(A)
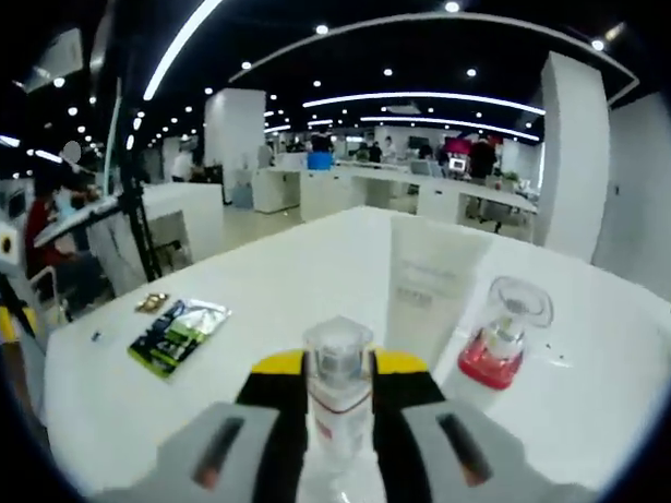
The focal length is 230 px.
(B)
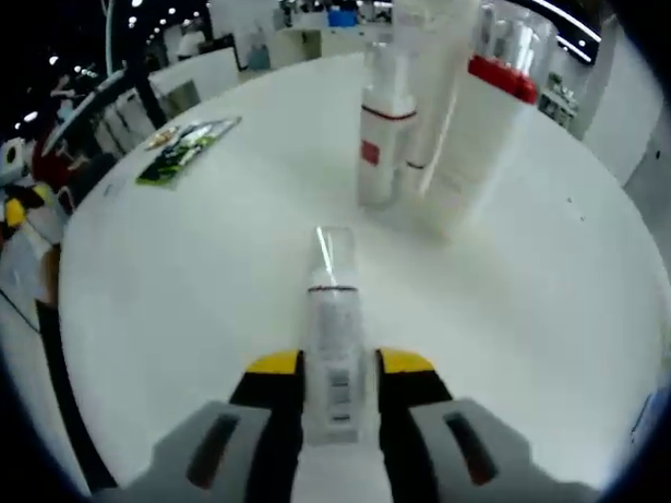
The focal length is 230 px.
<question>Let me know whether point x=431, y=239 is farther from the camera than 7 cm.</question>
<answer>yep</answer>
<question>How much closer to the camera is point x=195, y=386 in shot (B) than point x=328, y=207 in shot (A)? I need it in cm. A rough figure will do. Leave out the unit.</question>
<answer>264</answer>
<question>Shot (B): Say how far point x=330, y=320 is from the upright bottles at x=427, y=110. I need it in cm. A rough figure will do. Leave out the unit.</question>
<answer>13</answer>
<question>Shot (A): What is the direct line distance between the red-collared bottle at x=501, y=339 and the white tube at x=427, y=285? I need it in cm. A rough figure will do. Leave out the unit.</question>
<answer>5</answer>
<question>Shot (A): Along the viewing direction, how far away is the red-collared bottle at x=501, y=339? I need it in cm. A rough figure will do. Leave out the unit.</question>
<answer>9</answer>
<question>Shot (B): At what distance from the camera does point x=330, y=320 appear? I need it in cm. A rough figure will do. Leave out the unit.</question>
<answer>10</answer>
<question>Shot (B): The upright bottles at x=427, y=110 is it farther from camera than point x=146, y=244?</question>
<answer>nope</answer>
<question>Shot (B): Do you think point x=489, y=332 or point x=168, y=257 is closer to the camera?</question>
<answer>point x=489, y=332</answer>
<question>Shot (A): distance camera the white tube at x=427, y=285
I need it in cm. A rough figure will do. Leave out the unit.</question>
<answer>12</answer>
